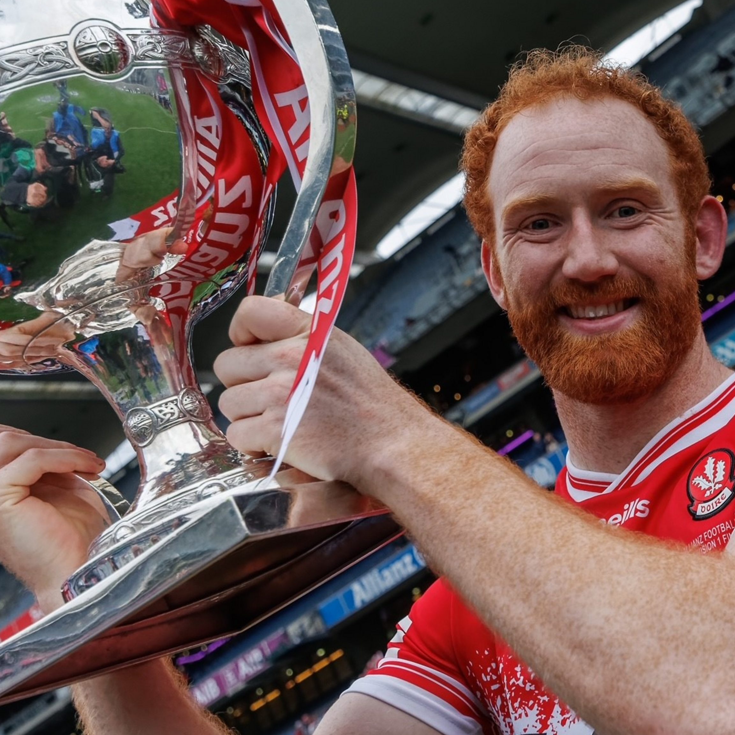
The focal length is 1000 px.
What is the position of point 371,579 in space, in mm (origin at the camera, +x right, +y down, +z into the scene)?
(45, 2701, 12708)

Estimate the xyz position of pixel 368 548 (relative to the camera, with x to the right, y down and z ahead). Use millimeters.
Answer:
(1, 140, 771)

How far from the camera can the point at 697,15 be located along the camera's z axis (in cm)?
1389

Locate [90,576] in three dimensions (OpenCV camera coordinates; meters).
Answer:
(-0.18, 0.13, 0.64)

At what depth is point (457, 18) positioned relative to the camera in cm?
1216

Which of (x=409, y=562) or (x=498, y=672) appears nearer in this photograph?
(x=498, y=672)

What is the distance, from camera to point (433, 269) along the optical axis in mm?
15434

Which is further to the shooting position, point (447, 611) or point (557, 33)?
point (557, 33)

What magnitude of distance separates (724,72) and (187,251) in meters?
13.8

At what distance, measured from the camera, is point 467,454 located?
0.67 metres

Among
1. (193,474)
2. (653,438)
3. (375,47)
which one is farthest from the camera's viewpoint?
(375,47)

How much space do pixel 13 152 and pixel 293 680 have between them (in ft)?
51.5

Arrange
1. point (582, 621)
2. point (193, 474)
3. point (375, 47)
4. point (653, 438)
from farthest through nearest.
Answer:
point (375, 47)
point (653, 438)
point (193, 474)
point (582, 621)

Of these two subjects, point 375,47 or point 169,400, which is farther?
point 375,47

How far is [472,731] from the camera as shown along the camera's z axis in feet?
3.35

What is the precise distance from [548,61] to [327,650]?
1457 centimetres

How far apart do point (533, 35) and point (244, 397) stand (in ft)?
44.2

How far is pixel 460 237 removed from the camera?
1510cm

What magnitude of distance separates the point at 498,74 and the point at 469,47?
99 centimetres

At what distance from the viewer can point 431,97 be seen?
43.9 ft

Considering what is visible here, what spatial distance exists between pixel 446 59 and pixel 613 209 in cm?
1234

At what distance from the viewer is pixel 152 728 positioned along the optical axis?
86 centimetres

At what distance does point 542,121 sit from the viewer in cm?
98
